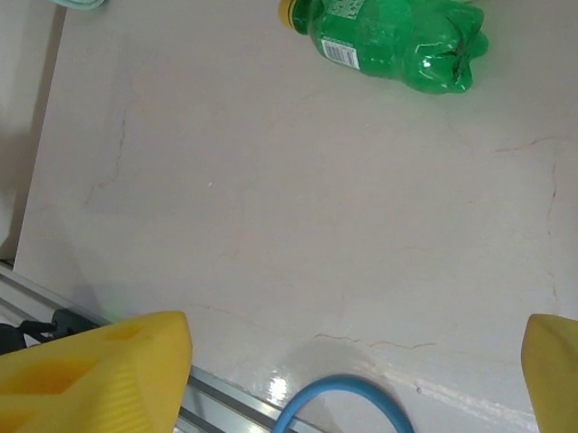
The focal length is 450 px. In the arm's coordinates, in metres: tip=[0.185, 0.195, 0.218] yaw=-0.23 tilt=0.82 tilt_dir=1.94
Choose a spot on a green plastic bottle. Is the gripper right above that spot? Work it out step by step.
Green plastic bottle: at (382, 31)
Where the gripper would land: (531, 285)
Offset right in the picture ≈ -0.069 m
Offset up in the picture ≈ 0.154 m
Picture right, in the arm's axes = (cos(yaw), sin(yaw)) = (cos(-0.23), sin(-0.23)) = (0.974, -0.228)
Picture up, in the arm's axes = (-sin(yaw), cos(yaw)) = (0.228, 0.974)
Move = offset right × picture right + offset up × picture up = -0.069 × (0.974, -0.228) + 0.154 × (0.228, 0.974) = (-0.032, 0.166) m
New position = tip + move = (0.185, 0.195) + (-0.032, 0.166) = (0.153, 0.361) m
Distance to move = √((-0.032)² + 0.166²) = 0.169 m
Lined up (within 0.02 m)? 0.169 ≥ 0.02, so no
